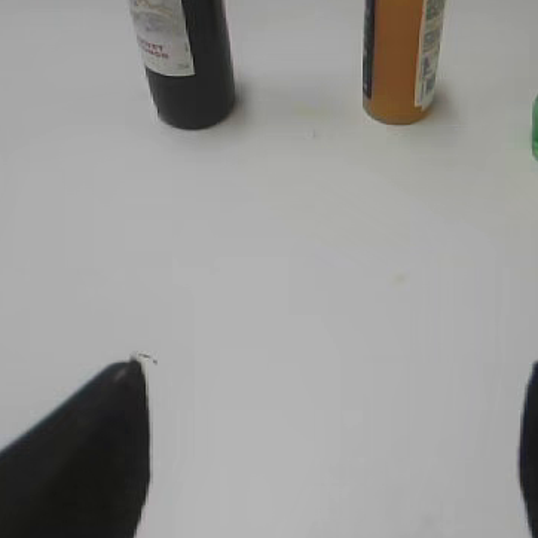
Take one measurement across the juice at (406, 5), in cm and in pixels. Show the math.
Real size: about 4.8 cm
Edges: (365, 4), (444, 7)
Size in pixels = sqrt((444 - 365)^2 + (7 - 4)^2) = 79 px
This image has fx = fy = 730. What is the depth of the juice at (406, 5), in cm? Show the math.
Depth = focal length * real size / size in pixels = 730 * 4.8 / 79 = 44.4 cm
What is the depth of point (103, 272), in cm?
42.8
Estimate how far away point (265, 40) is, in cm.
58.5
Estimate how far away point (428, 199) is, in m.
0.46
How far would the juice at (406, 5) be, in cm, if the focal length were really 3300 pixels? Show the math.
Depth = focal length * real size / size in pixels = 3300 * 4.8 / 79 = 200.5 cm
